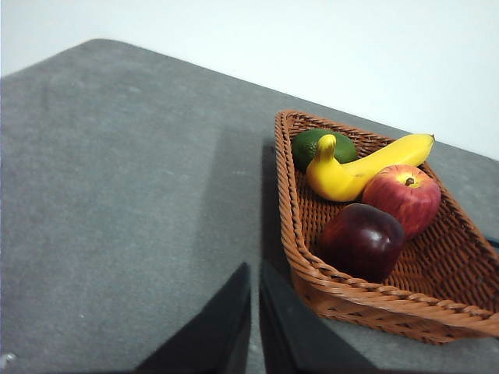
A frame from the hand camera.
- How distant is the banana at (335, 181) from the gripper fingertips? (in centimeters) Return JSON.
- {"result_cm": 24.6}
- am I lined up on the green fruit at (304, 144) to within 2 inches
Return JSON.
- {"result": false}
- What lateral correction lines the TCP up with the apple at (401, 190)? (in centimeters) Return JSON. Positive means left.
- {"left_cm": -13.5}
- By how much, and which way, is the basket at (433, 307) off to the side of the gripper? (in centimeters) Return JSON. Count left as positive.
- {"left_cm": -11.1}
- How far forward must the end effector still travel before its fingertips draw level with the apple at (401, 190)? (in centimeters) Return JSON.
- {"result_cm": 20.5}
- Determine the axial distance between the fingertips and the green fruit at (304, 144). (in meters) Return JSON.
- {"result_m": 0.295}
